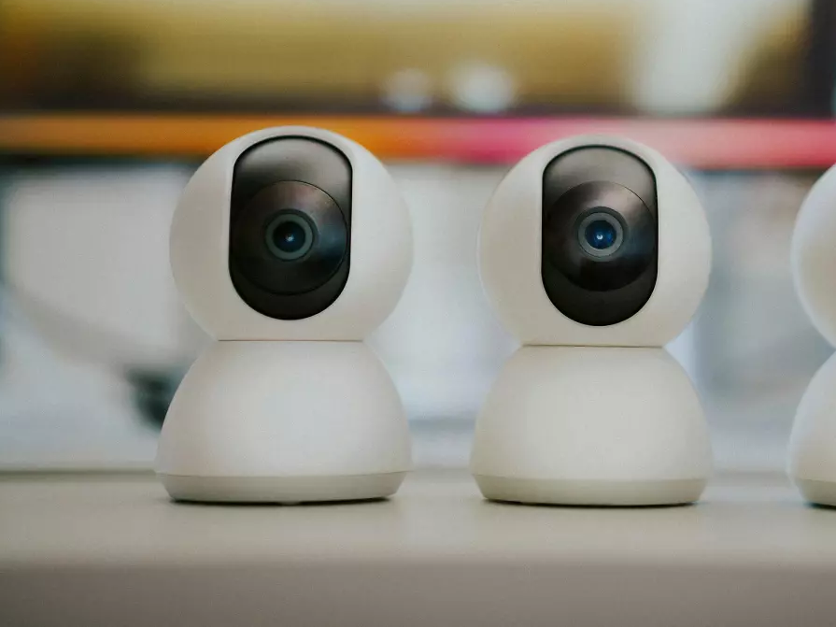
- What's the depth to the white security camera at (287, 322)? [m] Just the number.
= 0.558
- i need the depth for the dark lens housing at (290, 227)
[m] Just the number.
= 0.549
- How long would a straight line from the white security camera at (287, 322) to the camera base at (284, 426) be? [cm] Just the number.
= 3.2
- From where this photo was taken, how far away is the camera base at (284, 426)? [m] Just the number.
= 0.548
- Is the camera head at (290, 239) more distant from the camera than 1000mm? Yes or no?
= No
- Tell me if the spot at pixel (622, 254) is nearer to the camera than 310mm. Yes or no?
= No
